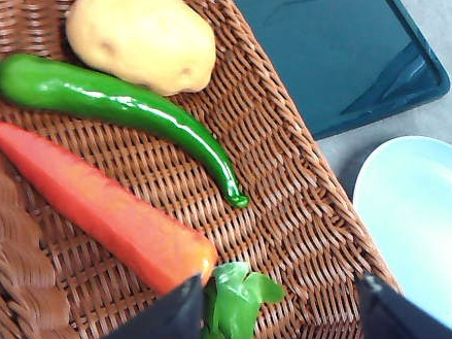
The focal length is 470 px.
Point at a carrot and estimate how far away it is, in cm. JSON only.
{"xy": [167, 252], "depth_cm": 24.2}
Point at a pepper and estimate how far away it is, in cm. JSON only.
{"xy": [30, 80], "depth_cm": 26.0}
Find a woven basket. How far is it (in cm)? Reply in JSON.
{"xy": [58, 292], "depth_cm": 24.1}
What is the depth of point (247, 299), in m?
0.25
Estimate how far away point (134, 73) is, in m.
0.28
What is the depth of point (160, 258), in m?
0.24
